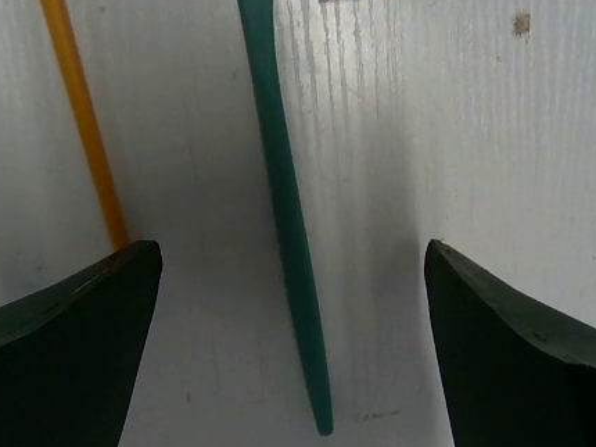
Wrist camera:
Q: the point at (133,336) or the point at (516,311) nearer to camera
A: The point at (516,311), by the look of it.
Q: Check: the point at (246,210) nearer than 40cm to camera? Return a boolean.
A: true
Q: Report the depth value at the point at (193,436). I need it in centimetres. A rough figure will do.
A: Around 17cm.
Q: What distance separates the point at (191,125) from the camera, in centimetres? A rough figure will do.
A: Roughly 15cm.
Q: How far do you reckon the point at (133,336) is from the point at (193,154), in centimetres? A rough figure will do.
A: It comes to 5cm.
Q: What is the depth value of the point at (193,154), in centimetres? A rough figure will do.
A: That's 15cm.
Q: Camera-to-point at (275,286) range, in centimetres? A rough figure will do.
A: 16cm.
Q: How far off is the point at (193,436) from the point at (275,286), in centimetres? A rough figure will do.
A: Looks like 6cm.
